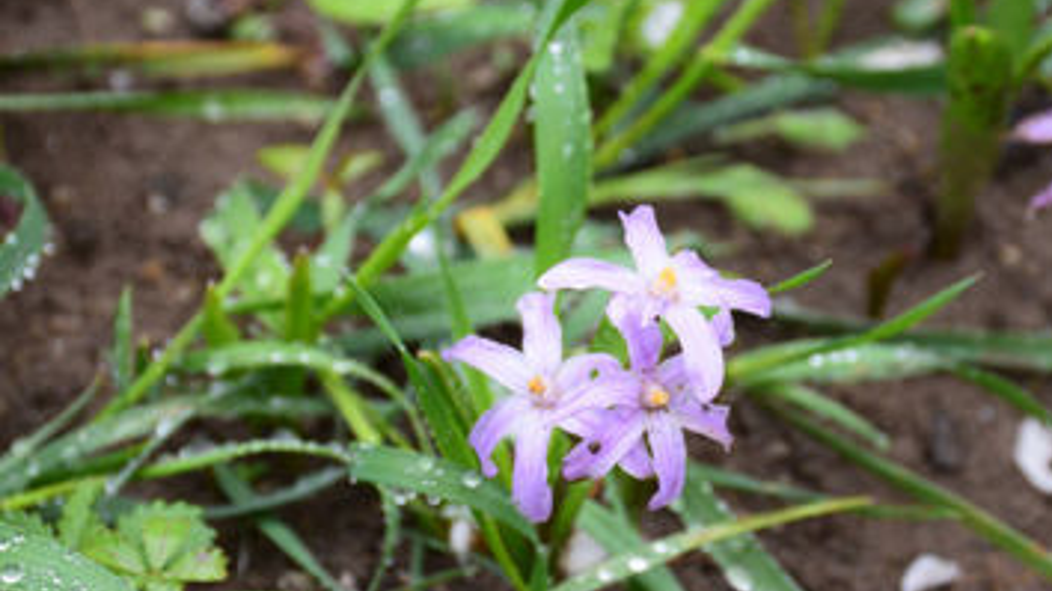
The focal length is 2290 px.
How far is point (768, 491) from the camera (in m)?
0.403
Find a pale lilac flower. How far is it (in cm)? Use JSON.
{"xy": [536, 399], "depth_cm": 32.9}
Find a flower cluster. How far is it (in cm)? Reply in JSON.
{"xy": [601, 381], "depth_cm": 32.3}
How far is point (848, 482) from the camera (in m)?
0.417
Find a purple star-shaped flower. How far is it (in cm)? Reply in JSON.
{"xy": [667, 295], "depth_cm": 32.0}
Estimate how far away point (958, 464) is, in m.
0.420
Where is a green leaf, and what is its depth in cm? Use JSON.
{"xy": [684, 544], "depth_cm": 37.2}
